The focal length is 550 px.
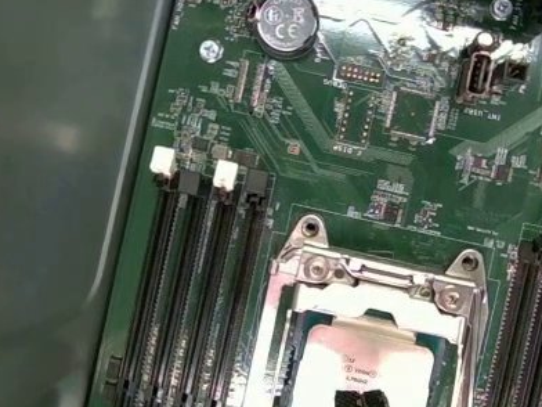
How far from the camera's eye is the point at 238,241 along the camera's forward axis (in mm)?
189

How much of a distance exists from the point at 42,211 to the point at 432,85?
0.13 metres

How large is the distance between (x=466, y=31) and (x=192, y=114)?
0.323ft

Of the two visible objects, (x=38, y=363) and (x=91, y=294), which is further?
(x=91, y=294)

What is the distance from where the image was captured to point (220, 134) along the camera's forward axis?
0.625 ft

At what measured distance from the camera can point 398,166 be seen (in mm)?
184

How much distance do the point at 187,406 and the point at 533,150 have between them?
148 mm

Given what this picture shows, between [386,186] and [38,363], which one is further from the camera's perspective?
[386,186]

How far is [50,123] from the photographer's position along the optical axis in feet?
0.45

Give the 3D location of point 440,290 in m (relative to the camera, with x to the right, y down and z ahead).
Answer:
(0.057, 0.029, 0.179)

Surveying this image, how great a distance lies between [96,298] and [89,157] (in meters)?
0.05

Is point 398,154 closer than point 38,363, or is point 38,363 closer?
point 38,363

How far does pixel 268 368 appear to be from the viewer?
0.19 meters

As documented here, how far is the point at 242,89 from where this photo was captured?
0.19 m

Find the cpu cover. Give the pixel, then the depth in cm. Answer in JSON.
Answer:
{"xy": [378, 290], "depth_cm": 18.1}

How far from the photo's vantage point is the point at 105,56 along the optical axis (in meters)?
0.16

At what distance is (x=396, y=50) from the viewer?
18.3cm

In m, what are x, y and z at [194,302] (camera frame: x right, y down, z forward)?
(-0.026, 0.034, 0.191)
